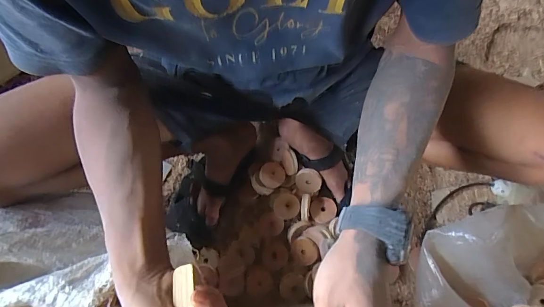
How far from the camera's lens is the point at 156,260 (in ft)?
1.10

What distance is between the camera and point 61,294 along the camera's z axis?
1.097 feet

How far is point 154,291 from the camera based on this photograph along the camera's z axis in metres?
0.31

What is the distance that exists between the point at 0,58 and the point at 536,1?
4.413 ft

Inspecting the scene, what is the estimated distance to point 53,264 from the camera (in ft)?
1.31

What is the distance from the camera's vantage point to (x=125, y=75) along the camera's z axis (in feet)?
1.26

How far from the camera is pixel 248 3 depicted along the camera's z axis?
11.80 inches

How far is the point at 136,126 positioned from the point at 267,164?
36.8 centimetres

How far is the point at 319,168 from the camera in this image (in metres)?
0.68

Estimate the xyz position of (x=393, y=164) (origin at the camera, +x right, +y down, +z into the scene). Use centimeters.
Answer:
(11.3, 1.0, 31.8)

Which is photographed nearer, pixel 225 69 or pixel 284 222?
pixel 225 69

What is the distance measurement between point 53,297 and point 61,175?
16.0 cm

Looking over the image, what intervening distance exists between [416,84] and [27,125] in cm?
43.6

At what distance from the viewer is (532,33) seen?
34.60 inches

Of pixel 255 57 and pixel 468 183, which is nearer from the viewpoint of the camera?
pixel 255 57

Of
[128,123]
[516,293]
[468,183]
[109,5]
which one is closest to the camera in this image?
[109,5]

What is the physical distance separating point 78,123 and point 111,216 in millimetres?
112

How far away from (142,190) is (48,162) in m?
0.15

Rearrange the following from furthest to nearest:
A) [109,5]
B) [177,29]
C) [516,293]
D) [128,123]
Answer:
[516,293], [128,123], [177,29], [109,5]

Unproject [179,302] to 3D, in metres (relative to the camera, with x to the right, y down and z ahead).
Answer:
(-0.082, 0.132, 0.303)

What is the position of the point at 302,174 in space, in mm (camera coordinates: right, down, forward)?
(62, 42, 685)

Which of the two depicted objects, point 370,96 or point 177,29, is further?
point 370,96

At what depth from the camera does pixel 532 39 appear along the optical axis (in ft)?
2.88
